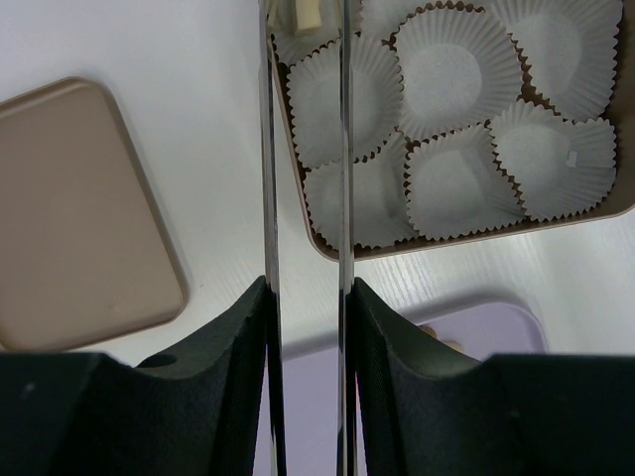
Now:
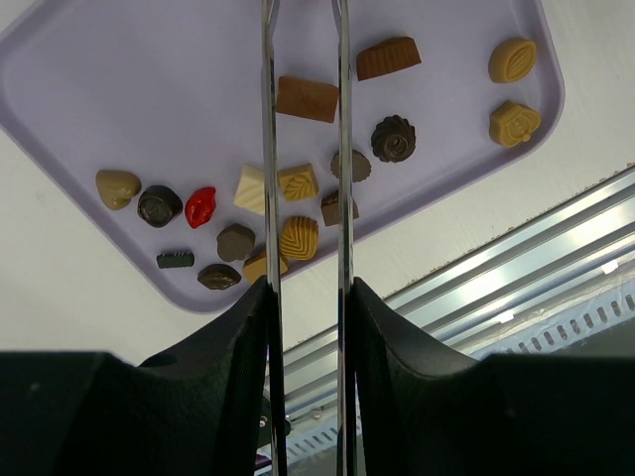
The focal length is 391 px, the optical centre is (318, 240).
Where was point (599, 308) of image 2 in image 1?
out of view
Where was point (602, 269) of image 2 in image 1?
out of view
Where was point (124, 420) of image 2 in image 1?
on the gripper
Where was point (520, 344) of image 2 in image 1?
out of view
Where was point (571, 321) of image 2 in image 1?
out of view
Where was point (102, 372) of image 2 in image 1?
on the gripper
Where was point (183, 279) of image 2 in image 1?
out of view
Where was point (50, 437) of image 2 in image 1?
on the gripper
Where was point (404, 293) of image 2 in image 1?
out of view
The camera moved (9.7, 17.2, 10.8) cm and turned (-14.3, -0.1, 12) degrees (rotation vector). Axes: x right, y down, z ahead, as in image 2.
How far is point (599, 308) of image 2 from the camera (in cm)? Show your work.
Match in image 1: out of view, so can't triangulate
Estimated depth: about 31.4 cm
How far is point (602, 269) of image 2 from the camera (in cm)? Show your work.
Match in image 1: out of view, so can't triangulate
Estimated depth: about 29.7 cm
